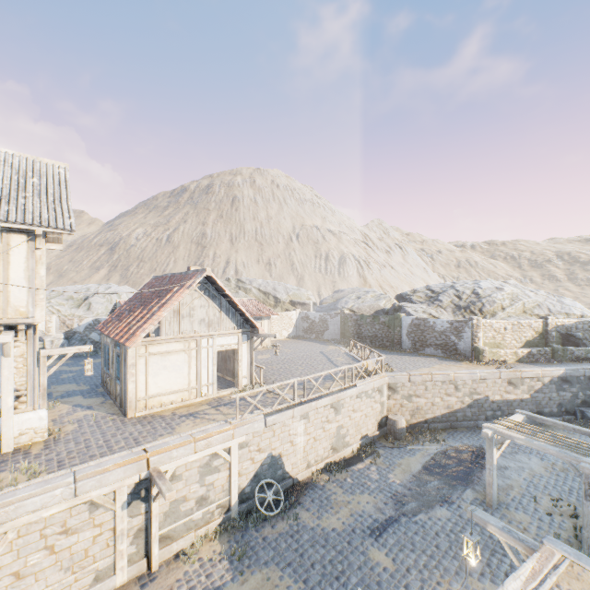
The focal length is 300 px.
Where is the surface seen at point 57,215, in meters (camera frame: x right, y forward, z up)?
(-7.97, 9.91, 2.68)

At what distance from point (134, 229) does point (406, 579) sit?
8706 centimetres

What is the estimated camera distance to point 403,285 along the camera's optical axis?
64938 mm

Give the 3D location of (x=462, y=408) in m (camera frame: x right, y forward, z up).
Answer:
(10.35, 18.25, -7.04)

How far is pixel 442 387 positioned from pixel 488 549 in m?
9.44

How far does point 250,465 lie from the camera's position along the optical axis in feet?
37.1

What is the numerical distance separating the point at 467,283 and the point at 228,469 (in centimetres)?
3406

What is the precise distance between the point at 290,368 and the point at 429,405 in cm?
882

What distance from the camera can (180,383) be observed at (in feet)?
42.9

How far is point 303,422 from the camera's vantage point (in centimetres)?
1316

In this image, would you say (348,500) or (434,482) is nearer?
(348,500)

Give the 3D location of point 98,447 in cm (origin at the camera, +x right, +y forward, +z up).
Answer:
(-631, 945, -489)

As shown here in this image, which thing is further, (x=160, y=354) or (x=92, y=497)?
(x=160, y=354)

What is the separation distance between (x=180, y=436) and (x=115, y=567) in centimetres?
353

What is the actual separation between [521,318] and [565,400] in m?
9.71

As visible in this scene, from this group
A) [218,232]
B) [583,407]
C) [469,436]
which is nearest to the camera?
[469,436]

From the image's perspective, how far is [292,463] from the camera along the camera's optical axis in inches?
501

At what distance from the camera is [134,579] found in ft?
27.8

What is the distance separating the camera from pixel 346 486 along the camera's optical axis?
41.4 feet

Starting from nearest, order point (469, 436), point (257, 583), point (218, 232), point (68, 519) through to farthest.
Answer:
point (68, 519), point (257, 583), point (469, 436), point (218, 232)

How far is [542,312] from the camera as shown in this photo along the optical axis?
28469 millimetres

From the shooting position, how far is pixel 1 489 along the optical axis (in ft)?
23.7

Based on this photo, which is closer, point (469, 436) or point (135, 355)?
point (135, 355)
